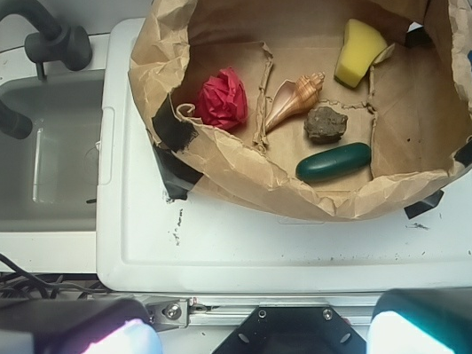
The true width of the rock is 3.7 cm.
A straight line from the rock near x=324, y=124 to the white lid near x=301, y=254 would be 12.2 cm long.
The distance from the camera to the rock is 26.1 cm.
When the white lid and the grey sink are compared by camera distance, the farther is the grey sink.
